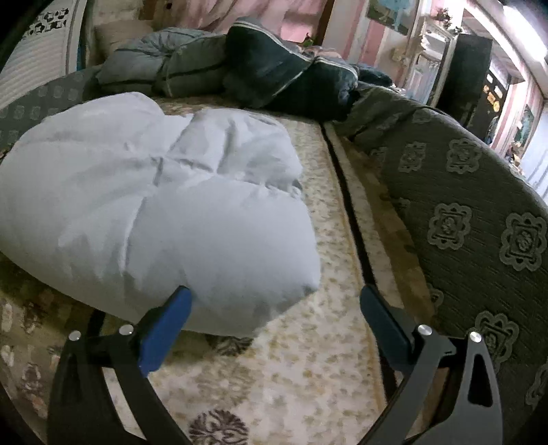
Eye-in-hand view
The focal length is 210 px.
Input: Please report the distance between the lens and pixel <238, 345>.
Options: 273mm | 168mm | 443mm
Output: 168mm
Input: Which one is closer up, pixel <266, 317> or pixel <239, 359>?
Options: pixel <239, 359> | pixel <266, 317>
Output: pixel <266, 317>
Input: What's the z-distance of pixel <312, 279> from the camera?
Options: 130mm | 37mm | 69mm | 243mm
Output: 130mm
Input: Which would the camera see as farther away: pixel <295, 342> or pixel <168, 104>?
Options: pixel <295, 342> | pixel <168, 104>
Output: pixel <168, 104>
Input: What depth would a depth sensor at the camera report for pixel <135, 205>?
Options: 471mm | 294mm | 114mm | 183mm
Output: 114mm
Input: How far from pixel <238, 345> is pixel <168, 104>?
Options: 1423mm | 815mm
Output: 815mm
